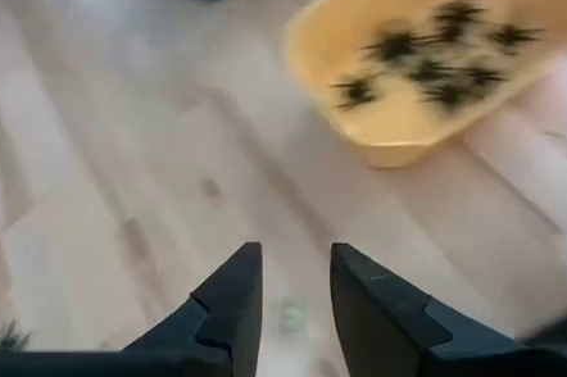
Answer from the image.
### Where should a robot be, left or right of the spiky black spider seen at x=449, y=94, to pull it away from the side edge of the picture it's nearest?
left

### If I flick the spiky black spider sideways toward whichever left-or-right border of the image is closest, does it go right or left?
right

